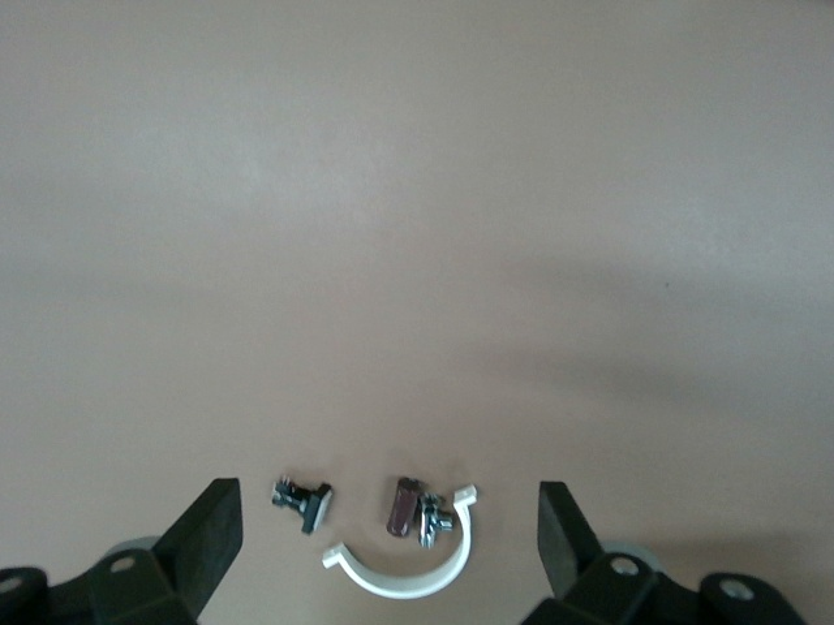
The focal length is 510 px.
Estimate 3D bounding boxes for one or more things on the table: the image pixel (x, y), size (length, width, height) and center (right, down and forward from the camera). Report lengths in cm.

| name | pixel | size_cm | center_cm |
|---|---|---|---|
| black metal bolt | [312, 505] | [6.6, 4.9, 2.7] | [-13.4, 22.0, 57.9] |
| silver metal fitting | [434, 520] | [5.8, 3.7, 1.8] | [2.2, 23.8, 57.7] |
| white curved plastic piece | [431, 582] | [19.8, 10.1, 2.0] | [-0.2, 28.1, 58.5] |

